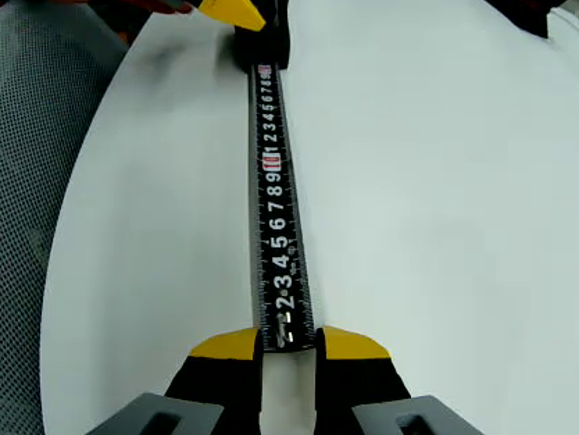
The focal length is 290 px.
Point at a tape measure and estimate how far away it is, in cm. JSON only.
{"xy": [278, 249], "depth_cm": 13.5}
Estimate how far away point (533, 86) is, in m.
0.22
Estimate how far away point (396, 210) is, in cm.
15.8
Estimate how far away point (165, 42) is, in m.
0.31
